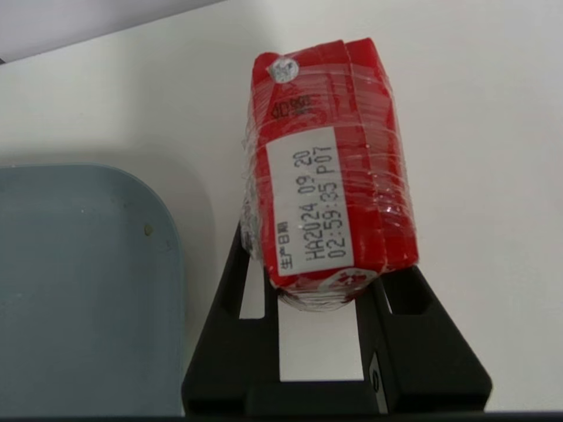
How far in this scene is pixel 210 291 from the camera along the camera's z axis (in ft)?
0.55

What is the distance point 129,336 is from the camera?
164 mm

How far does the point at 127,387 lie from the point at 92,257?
0.06 m

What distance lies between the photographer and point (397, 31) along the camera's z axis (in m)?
0.20

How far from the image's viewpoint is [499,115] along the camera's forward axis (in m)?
0.18

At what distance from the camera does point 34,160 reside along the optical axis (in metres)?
0.19

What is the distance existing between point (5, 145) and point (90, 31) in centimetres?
7.4

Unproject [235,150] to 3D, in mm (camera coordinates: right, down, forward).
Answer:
(-22, -29, 185)

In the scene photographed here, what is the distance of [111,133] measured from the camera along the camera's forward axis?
0.19 metres

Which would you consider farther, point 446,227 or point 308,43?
point 308,43

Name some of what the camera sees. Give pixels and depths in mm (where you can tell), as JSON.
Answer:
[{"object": "grey-blue tray", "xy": [33, 282], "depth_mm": 172}, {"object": "milk", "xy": [325, 176]}]

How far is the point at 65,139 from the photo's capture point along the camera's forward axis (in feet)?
0.63

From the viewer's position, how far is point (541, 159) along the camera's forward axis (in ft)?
0.57

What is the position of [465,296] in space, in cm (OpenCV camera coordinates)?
(8.0, 3.7, 16.2)

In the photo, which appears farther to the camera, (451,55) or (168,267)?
(451,55)

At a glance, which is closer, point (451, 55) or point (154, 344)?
point (154, 344)

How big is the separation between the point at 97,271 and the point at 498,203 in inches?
7.29

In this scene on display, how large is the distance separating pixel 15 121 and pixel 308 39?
158mm
